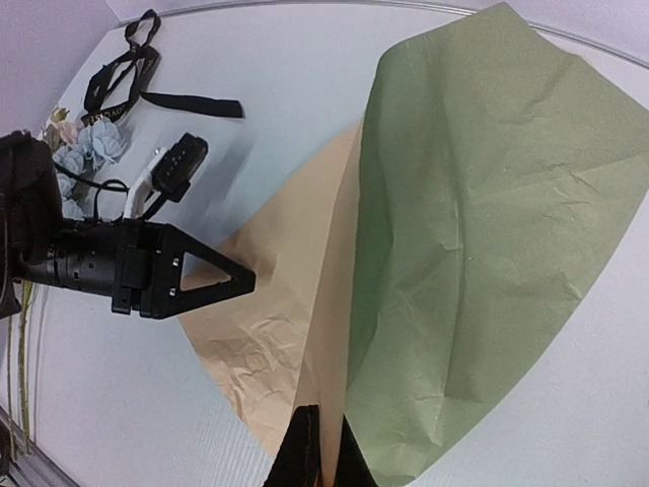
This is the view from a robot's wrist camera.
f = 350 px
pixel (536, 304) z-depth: 0.262m.
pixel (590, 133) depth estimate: 0.279m.
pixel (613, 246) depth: 0.248m.
